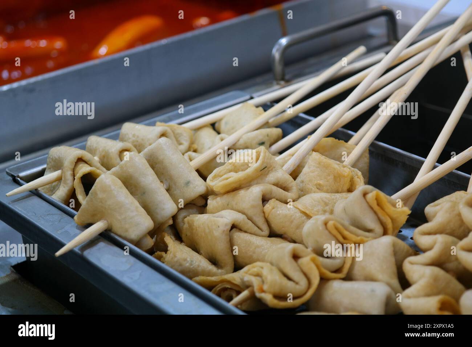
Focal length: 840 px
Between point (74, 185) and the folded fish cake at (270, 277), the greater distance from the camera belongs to point (74, 185).
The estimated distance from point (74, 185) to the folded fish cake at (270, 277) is 0.155m.
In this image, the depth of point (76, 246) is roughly 0.504m.
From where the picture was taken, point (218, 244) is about 0.513m away.
